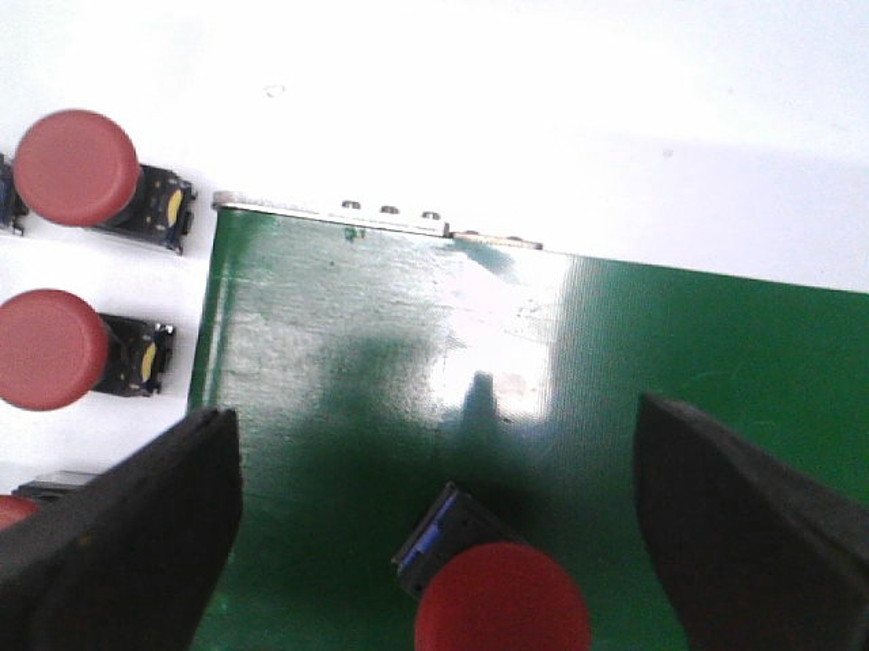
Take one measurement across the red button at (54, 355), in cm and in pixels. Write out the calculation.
Physical size: about 3.7 cm
Endpoints: (54, 290), (54, 408)
Size in pixels = 408 - 290 = 118 px
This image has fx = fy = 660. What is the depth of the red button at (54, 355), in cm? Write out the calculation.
Distance = focal length * physical size / size in pixels = 660 * 3.7 / 118 = 20.7 cm
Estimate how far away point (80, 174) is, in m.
0.21
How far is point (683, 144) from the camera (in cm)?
30.8
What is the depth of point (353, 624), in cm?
21.2
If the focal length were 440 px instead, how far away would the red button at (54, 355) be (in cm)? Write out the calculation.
Distance = focal length * physical size / size in pixels = 440 * 3.7 / 118 = 13.8 cm
